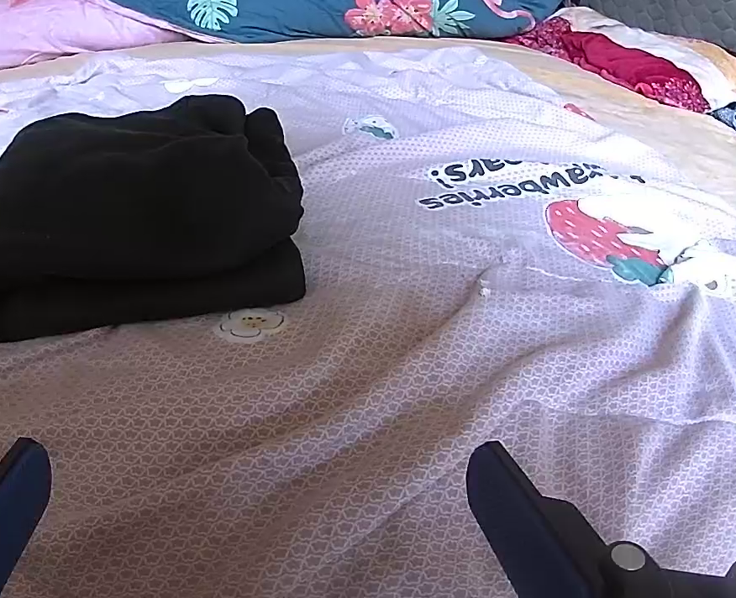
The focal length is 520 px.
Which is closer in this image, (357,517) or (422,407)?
(357,517)

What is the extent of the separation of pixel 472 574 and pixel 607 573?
0.261 ft

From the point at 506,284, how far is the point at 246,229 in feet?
0.433

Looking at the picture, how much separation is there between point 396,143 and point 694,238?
258 mm

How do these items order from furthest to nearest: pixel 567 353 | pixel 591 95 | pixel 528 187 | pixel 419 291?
pixel 591 95, pixel 528 187, pixel 419 291, pixel 567 353

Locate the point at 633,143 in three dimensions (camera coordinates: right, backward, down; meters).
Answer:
(0.280, -0.465, -0.155)

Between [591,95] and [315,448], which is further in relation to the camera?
[591,95]

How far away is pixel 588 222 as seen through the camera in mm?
360

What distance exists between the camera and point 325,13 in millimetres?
940

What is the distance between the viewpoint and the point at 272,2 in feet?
2.959

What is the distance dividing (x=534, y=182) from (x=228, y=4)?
80.8 cm

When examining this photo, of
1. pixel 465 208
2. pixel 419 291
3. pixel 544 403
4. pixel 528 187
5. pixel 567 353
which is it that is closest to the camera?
pixel 544 403

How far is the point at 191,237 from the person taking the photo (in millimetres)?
225

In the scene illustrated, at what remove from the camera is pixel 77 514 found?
0.451ft

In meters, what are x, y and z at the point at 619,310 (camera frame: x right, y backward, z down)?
(0.135, -0.251, 0.006)

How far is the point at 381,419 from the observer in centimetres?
17.9

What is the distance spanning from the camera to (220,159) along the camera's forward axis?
0.236 m

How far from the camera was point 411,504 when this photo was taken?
0.154 m

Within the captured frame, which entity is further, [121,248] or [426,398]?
[121,248]

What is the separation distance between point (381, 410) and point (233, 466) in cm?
5.6

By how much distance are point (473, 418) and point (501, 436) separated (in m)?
0.012

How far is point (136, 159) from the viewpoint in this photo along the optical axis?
0.836 ft

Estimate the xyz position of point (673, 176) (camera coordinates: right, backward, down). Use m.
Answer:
(0.310, -0.439, -0.117)
